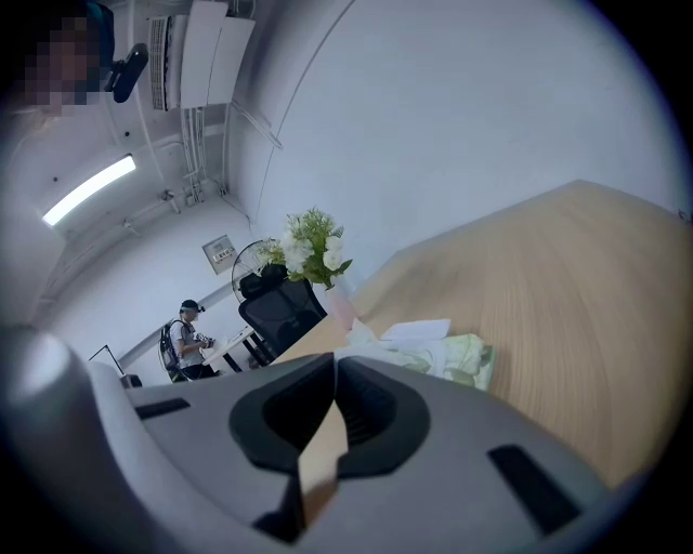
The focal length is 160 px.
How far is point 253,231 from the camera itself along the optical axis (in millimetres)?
2557

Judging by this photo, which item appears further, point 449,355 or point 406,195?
point 406,195

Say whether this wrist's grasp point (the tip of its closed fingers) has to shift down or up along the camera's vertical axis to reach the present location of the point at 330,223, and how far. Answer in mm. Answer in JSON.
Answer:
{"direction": "up", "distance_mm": 167}

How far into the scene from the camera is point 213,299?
2.177 meters

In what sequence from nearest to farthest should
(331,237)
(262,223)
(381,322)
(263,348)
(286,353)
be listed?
(331,237)
(381,322)
(286,353)
(263,348)
(262,223)

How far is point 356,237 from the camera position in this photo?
1201 mm

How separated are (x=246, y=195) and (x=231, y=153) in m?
0.673

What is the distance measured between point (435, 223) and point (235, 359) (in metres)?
2.941

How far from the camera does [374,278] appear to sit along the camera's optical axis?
2.463 feet

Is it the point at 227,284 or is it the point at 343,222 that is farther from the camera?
the point at 227,284

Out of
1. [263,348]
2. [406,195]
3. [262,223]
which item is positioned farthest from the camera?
[262,223]

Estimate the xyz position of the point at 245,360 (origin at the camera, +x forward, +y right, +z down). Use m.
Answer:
(2.137, -1.462, 1.277)

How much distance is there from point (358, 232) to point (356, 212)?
144 millimetres

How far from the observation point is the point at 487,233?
1.400 feet

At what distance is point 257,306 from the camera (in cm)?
102.5

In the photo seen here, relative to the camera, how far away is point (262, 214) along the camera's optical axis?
2119mm

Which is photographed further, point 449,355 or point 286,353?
point 286,353

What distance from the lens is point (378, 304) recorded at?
18.88 inches

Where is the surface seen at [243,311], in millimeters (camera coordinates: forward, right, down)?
(985, -651, 225)

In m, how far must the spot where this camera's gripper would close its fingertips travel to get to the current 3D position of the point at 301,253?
0.266

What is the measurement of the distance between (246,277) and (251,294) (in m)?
0.125

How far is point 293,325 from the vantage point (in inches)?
42.01

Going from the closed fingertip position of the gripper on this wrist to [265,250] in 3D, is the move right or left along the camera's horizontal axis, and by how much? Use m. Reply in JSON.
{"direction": "left", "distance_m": 0.183}

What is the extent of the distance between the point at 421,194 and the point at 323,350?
2.722 feet

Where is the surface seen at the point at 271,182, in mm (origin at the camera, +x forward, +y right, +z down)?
(1571, -765, -1040)

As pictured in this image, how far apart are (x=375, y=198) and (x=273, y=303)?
0.950 meters

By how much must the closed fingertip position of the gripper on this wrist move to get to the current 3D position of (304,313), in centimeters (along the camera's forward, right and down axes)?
(100.8, -24.7, 19.9)
